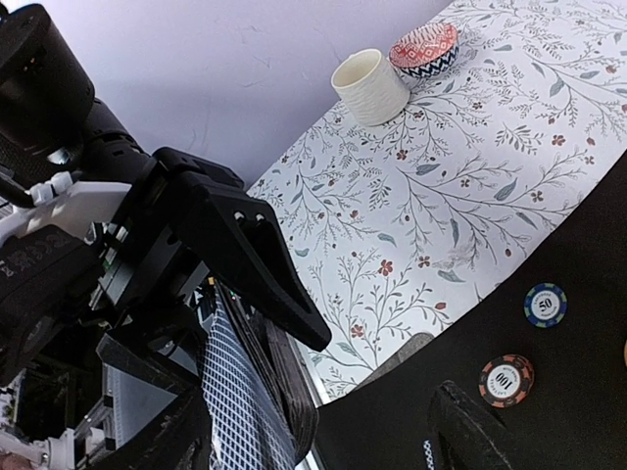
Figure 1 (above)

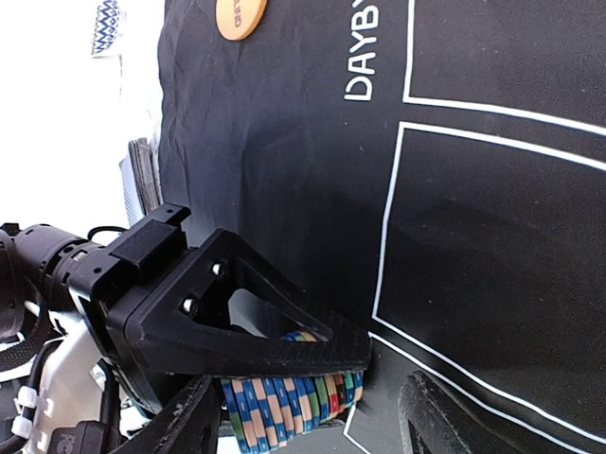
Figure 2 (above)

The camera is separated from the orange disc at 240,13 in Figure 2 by 140 mm.
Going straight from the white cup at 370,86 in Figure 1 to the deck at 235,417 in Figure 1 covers 441 mm.
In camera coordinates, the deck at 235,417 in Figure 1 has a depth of 98 mm.
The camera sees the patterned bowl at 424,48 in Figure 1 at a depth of 431 mm.
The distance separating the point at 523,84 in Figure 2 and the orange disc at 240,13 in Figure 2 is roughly 139 mm.
